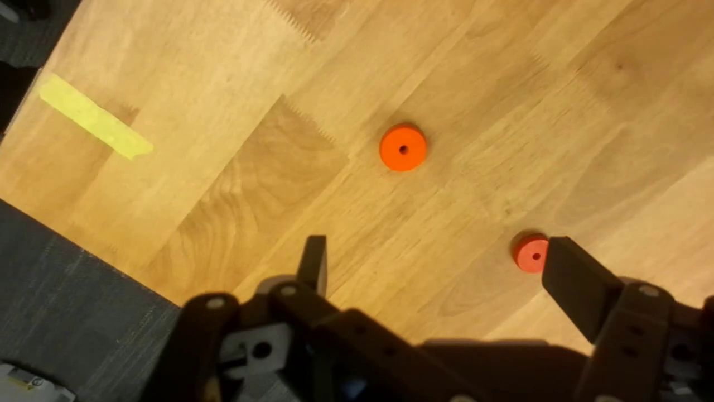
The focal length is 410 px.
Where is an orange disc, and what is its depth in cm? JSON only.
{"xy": [403, 146], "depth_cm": 32.7}
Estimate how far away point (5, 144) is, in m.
0.33
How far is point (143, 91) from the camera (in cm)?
32.0
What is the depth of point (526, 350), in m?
0.09
